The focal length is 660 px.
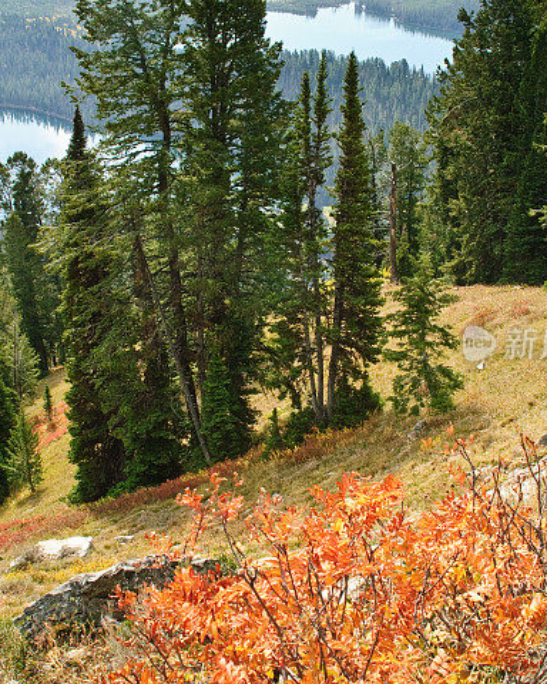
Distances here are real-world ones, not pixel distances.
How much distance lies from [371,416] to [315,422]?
1.92 meters

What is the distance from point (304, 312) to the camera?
21.7m

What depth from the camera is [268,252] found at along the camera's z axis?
68.4 feet

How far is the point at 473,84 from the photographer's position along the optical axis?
39420mm

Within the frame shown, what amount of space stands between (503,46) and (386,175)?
33178 mm

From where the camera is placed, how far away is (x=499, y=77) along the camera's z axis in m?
38.3

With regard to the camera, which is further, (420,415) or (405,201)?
(405,201)

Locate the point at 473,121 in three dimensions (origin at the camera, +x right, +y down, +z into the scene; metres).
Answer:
(11.87, -13.07, 39.20)

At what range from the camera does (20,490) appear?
127 ft

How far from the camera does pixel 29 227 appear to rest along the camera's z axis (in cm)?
7035

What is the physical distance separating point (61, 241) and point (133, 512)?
8.97m

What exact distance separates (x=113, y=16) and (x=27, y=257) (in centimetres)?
5286

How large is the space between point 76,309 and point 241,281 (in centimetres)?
793

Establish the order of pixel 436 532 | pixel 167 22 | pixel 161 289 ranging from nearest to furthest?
1. pixel 436 532
2. pixel 167 22
3. pixel 161 289

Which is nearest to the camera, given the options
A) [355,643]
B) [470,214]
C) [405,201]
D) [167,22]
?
[355,643]

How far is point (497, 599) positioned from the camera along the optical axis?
13.4 ft

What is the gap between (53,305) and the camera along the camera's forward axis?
66122 millimetres

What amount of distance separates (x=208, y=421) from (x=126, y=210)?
7444 mm

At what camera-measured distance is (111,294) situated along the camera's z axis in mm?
21862

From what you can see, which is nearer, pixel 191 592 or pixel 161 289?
pixel 191 592

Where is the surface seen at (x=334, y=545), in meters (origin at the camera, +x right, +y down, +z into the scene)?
(0.38, 1.29, 4.17)

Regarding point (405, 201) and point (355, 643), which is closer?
point (355, 643)

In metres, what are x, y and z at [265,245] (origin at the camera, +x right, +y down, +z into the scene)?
(-0.26, -3.06, 20.93)
